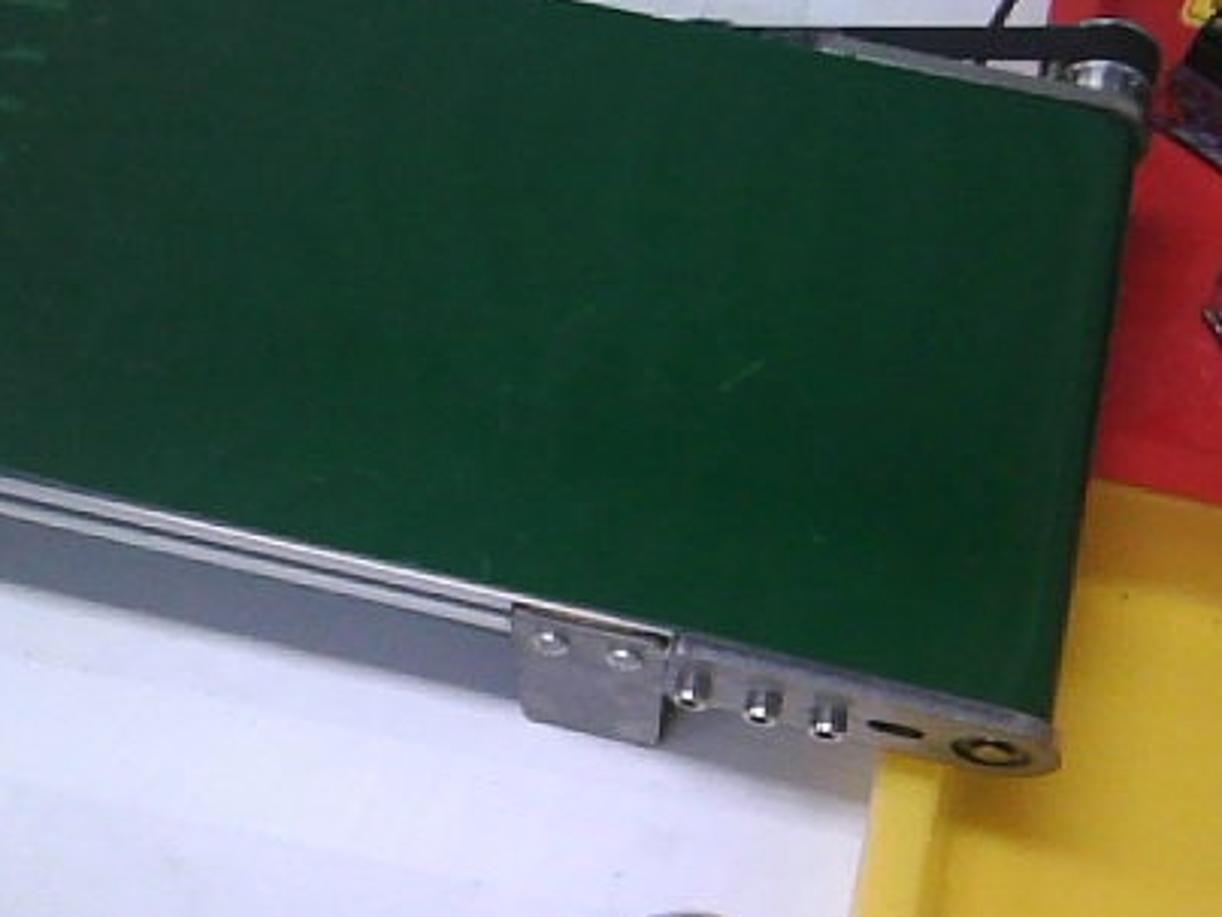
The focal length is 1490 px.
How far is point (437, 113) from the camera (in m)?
0.340
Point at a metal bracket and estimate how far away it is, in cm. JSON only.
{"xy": [588, 673], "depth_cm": 31.8}
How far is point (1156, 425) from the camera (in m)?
0.393
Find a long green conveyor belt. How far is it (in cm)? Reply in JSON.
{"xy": [648, 346], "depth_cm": 32.1}
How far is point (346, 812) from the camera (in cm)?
35.4
